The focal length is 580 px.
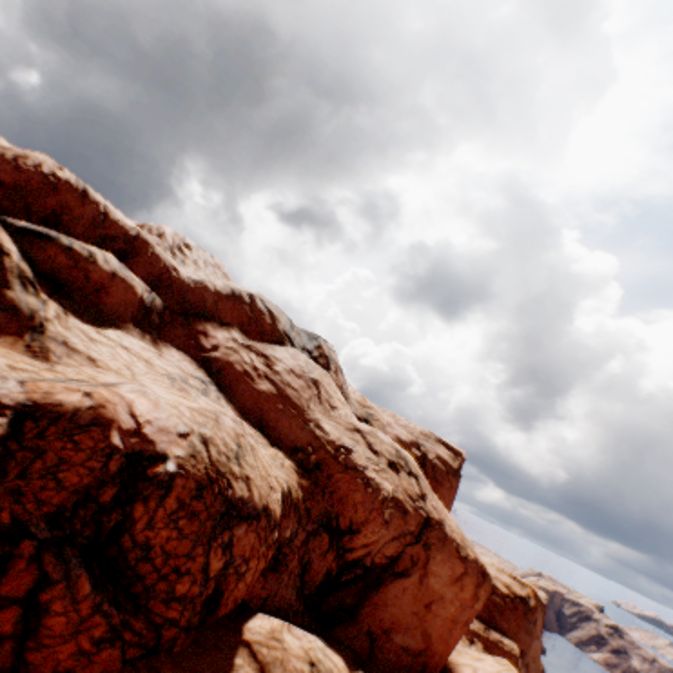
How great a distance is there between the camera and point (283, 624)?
22.4 meters

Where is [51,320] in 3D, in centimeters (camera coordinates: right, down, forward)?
(-1171, -62, 2290)

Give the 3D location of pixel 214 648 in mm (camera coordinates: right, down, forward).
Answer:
(-4331, 11049, 19388)

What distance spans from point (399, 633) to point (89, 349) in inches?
926

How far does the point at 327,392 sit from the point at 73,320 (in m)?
15.5

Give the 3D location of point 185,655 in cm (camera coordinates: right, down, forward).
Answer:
(-506, 1068, 1822)

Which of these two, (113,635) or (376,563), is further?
(376,563)

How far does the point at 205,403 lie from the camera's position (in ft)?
79.3

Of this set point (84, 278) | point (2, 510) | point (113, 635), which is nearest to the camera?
point (2, 510)

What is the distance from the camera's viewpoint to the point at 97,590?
1595 cm

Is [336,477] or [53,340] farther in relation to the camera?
[336,477]

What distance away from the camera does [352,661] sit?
2395cm

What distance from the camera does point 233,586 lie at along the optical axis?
67.4 ft

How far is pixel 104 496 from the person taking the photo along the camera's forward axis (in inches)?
658

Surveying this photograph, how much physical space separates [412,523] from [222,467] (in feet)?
50.9

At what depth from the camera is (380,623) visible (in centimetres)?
3199

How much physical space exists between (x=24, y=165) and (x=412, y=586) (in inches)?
1219

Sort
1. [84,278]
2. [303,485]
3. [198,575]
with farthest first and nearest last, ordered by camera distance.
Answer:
[303,485]
[84,278]
[198,575]

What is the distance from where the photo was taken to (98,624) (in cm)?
1590

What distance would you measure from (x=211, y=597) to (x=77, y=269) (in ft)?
52.5

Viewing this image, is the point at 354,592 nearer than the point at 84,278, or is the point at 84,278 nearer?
the point at 84,278

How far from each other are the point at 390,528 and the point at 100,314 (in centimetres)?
1851

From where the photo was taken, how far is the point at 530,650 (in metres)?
53.8
